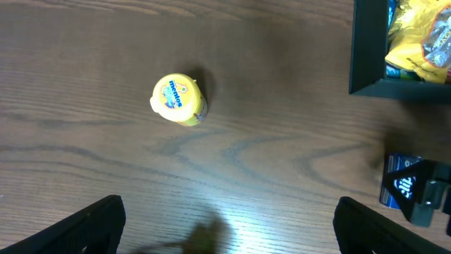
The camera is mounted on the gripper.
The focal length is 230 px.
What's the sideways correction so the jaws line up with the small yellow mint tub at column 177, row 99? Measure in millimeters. That's 56 millimeters to the left.
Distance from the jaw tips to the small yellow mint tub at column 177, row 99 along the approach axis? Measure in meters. 0.178 meters forward.
